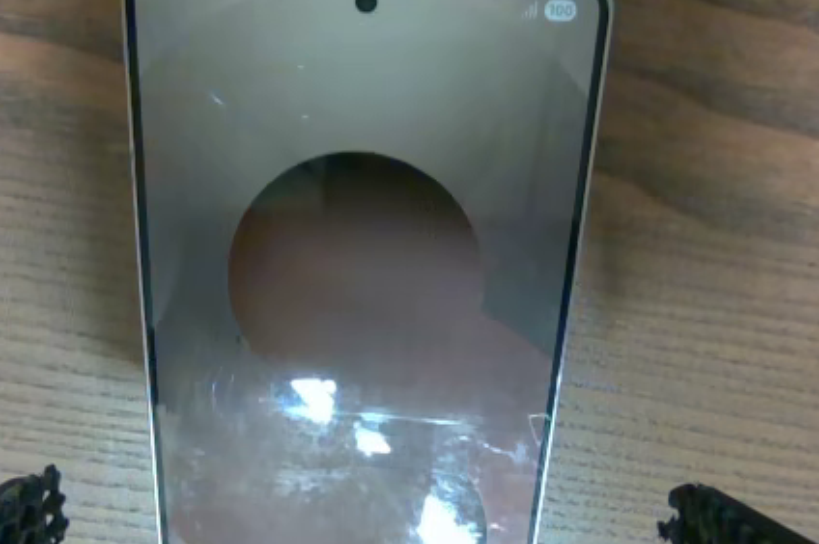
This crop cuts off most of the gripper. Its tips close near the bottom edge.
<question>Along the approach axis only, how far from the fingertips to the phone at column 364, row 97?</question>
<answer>1.3 inches more.</answer>
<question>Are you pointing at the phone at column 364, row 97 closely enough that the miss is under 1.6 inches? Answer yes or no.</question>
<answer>no</answer>
